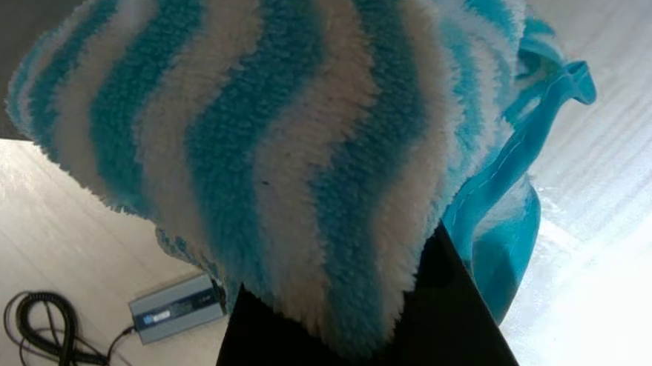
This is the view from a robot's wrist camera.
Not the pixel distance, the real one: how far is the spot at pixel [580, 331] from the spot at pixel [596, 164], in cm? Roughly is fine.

roughly 8 cm

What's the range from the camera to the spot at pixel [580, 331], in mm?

roughly 246 mm

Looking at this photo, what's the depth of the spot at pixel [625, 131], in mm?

roughly 240 mm

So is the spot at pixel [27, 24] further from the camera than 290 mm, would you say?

no

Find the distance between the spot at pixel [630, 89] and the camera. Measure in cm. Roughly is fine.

roughly 24 cm

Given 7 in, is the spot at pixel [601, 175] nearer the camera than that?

no

